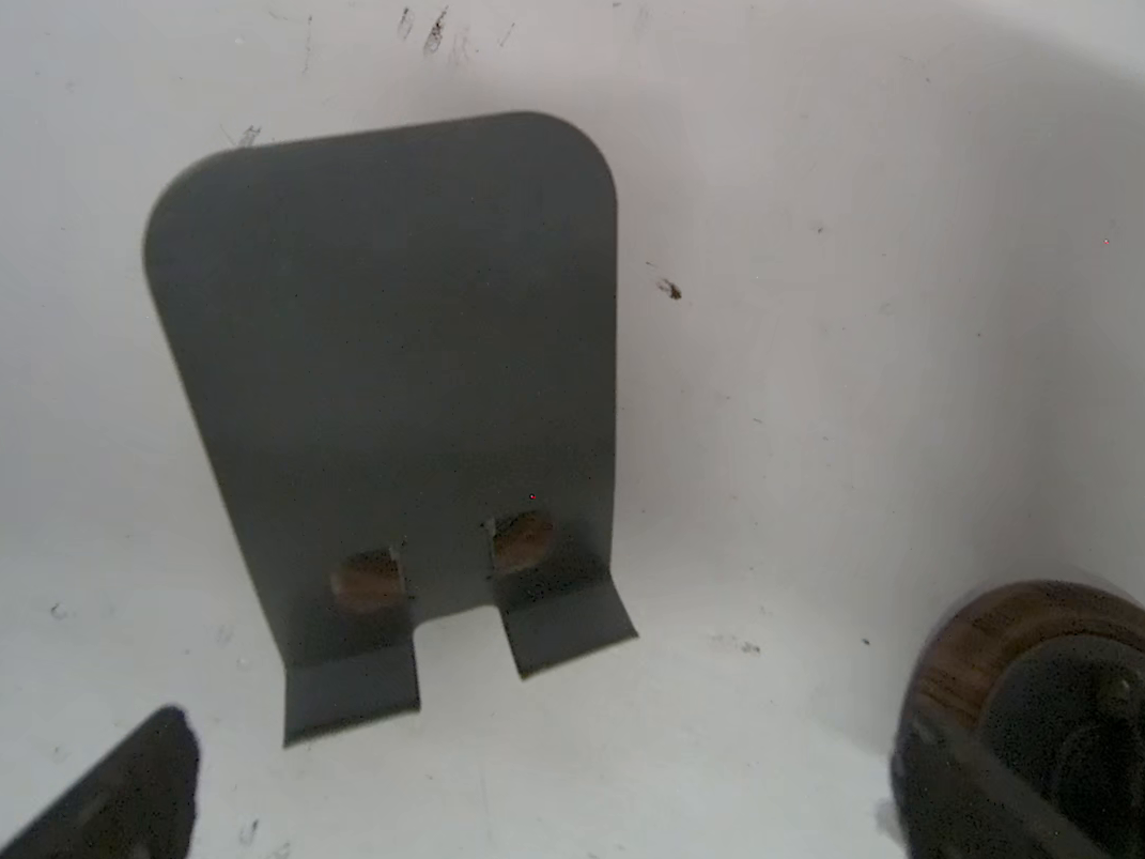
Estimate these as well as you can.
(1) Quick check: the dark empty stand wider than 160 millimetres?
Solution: No.
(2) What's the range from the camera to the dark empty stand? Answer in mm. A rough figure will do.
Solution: 117 millimetres.
